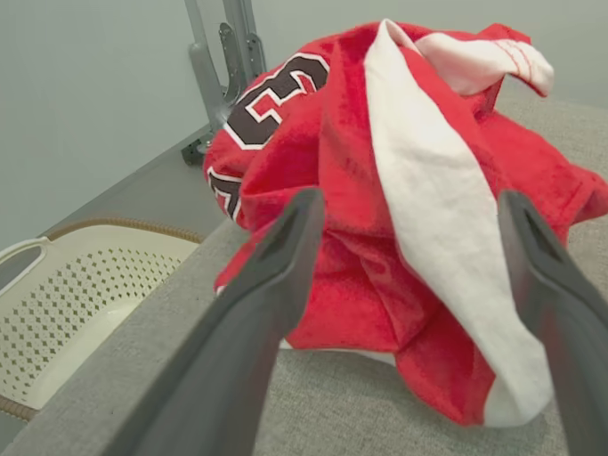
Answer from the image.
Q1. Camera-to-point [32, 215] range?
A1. About 72.1 centimeters.

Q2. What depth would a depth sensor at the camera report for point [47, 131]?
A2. That's 68.9 centimeters.

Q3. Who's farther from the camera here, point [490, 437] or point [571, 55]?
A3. Point [571, 55] is farther.

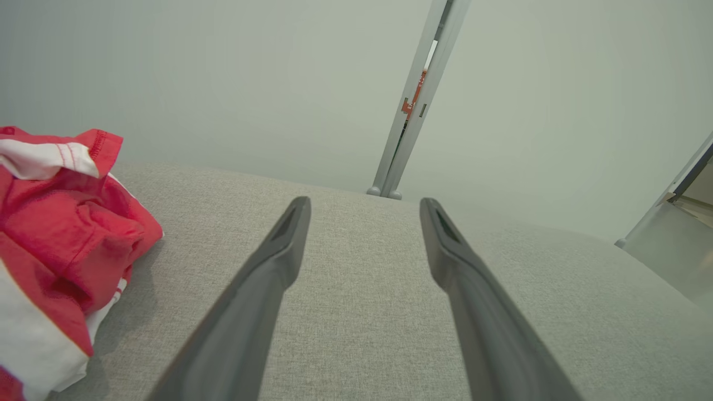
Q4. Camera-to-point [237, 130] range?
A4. About 67.1 centimeters.

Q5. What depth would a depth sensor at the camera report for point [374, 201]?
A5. That's 46.3 centimeters.

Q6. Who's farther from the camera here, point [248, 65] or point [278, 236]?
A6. Point [248, 65] is farther.

